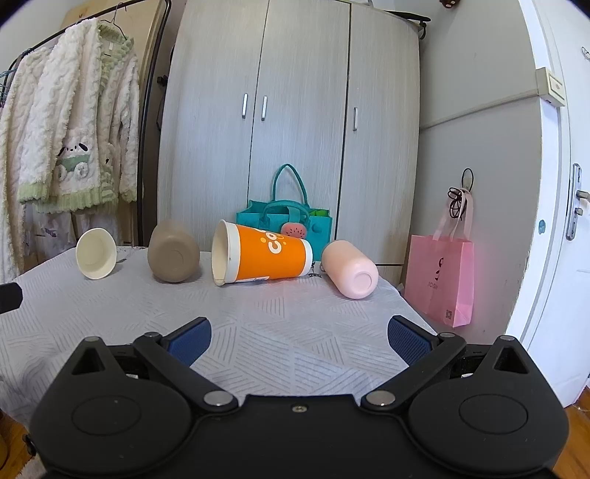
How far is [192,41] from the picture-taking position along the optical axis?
29.73 inches

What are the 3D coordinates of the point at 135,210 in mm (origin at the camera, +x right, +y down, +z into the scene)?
(-717, -203, 1039)

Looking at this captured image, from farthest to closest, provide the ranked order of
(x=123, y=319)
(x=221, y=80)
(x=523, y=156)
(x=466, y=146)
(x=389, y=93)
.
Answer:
(x=389, y=93) > (x=221, y=80) > (x=466, y=146) > (x=523, y=156) > (x=123, y=319)

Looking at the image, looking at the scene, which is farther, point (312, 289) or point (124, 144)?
point (124, 144)

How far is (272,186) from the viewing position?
38.74 inches

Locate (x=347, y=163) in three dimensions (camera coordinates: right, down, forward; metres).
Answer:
(0.188, -0.360, 1.008)

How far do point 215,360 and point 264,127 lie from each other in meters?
0.90

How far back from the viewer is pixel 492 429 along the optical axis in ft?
0.12

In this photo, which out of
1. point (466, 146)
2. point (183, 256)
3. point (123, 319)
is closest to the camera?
point (123, 319)

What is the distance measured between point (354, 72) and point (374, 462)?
3.866ft

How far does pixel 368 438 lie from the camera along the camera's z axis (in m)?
0.04

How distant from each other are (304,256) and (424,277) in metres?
0.65

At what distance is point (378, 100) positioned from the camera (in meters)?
0.95

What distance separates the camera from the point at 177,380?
61 mm

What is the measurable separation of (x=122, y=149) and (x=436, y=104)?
1242 mm

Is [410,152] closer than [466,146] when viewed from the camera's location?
No

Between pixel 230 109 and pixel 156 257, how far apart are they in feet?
2.53

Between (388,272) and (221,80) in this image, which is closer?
(221,80)

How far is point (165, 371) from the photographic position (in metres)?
0.06

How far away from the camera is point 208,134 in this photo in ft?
2.91

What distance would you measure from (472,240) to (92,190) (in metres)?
1.15

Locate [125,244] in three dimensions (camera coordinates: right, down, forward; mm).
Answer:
(-749, -54, 1014)

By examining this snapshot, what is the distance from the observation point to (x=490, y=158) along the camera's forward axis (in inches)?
25.21
